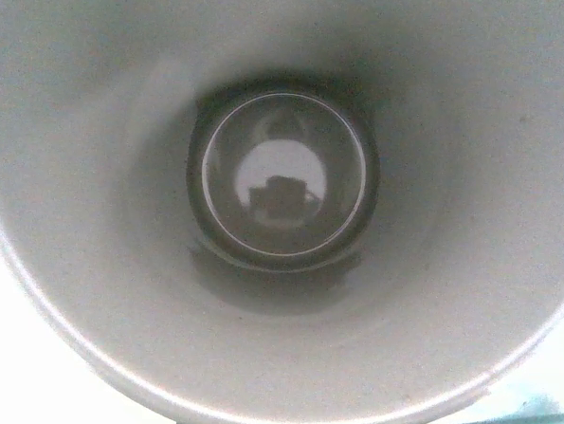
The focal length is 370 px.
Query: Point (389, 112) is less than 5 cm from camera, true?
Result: No.
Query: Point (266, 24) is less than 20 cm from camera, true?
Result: Yes.
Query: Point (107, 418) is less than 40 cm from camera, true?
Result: Yes.
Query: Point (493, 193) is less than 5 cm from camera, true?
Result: No.
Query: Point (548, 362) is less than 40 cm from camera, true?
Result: Yes.
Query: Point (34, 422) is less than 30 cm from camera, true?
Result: Yes.
